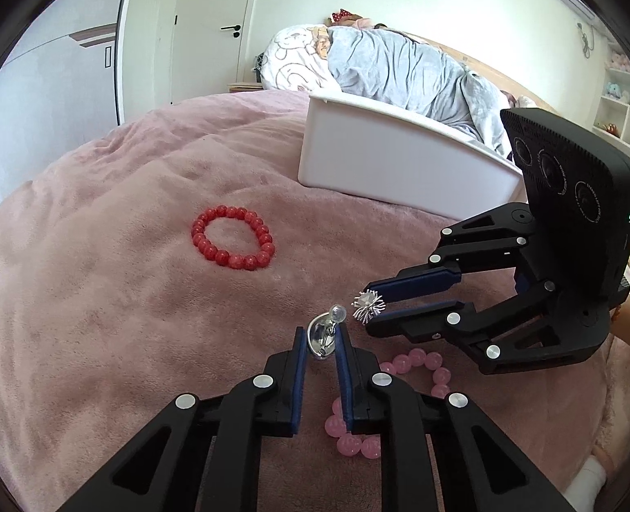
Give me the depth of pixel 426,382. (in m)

0.13 meters.

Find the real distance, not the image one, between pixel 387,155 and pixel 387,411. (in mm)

230 millimeters.

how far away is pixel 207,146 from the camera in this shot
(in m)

0.28 meters.

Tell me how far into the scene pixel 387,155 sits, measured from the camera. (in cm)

23 centimeters.

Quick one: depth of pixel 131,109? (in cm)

149 centimeters.

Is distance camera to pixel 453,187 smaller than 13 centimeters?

No.

